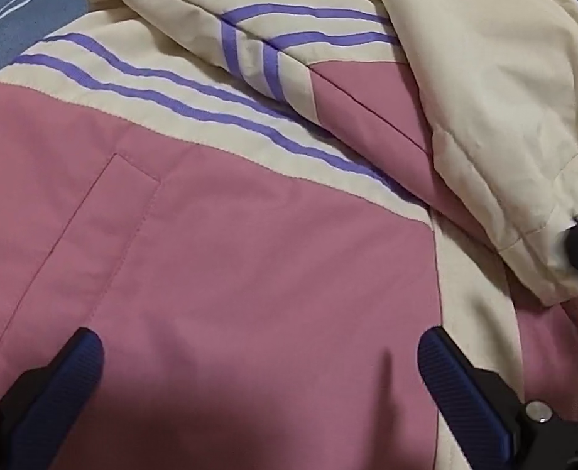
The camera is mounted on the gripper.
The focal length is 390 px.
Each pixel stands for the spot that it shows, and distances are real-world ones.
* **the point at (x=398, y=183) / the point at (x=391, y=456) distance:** 5.2 inches
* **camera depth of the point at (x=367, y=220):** 6.9 inches
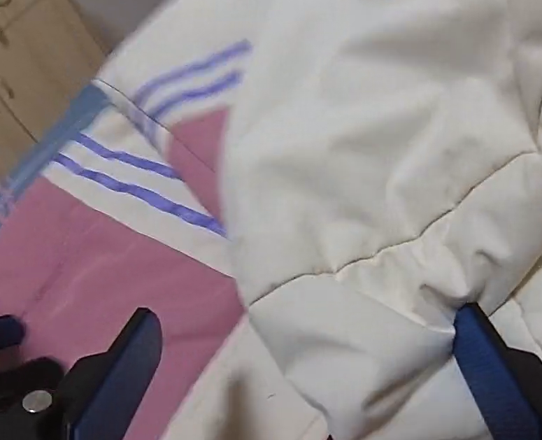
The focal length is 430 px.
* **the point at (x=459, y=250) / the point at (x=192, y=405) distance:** 4.7 inches
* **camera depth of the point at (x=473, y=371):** 3.7 inches
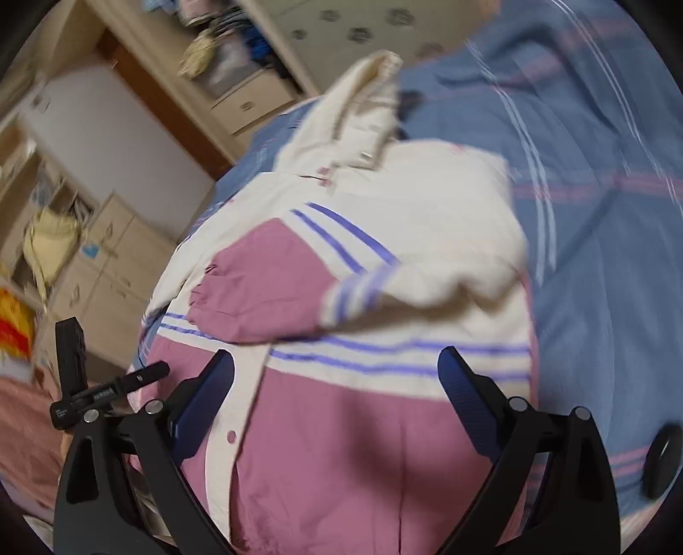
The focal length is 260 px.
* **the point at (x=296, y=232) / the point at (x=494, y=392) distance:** 8.9 inches
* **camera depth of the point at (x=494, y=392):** 2.8 inches
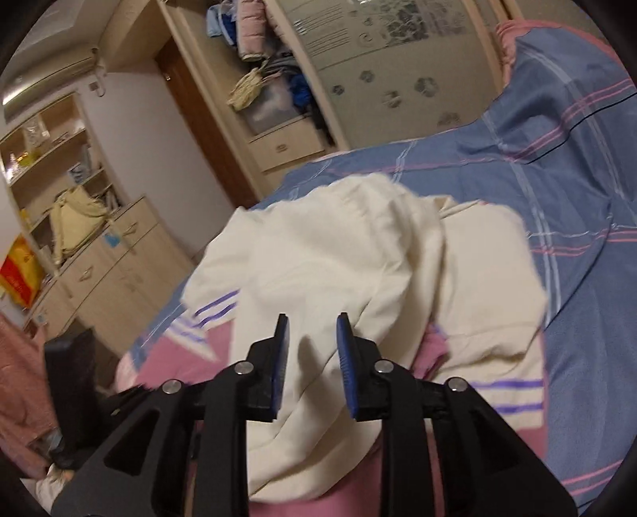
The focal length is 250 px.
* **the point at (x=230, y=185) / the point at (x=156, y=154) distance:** 31.2 inches
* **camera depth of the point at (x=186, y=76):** 58.5 inches
